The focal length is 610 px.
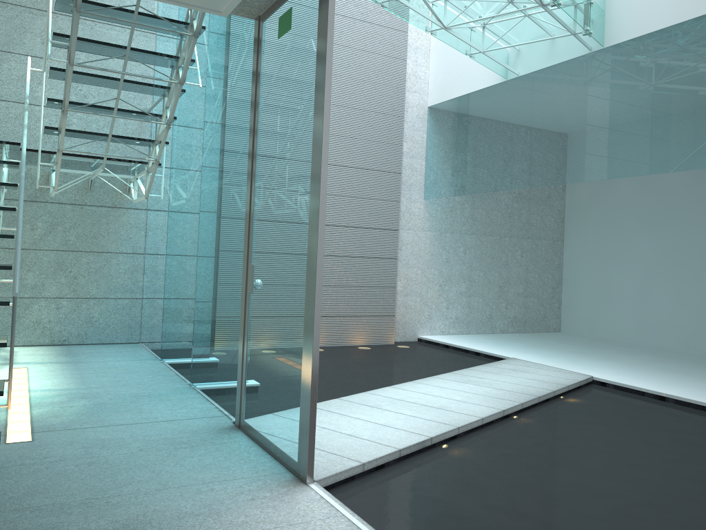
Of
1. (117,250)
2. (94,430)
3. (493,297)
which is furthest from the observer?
(493,297)

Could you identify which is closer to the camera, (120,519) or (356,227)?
(120,519)

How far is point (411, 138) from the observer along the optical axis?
698 centimetres

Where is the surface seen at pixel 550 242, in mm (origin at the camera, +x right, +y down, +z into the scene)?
(2598, -16, 8036)

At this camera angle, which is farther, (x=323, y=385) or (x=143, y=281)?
(x=143, y=281)

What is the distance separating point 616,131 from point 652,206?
2653 mm

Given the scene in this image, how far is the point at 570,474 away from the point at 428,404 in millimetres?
1091

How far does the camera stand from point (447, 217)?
23.7 feet

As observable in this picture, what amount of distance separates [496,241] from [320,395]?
419 cm

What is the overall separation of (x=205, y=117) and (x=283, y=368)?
1.98 meters

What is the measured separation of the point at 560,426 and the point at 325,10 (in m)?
2.63

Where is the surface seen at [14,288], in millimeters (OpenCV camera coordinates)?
(-1228, 160, 2214)

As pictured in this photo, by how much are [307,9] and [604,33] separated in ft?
11.0

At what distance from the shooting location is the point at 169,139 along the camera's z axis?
4.84 meters

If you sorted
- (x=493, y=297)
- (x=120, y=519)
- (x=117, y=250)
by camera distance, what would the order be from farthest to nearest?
(x=493, y=297) > (x=117, y=250) > (x=120, y=519)

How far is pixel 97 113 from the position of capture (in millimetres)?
3876

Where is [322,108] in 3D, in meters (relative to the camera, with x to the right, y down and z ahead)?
(-0.12, -0.52, 2.34)

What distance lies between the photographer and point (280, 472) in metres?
2.41

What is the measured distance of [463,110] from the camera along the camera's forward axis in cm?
651

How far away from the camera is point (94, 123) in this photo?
535cm

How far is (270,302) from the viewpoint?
2729mm

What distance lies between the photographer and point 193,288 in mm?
3943

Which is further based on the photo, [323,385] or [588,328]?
[588,328]
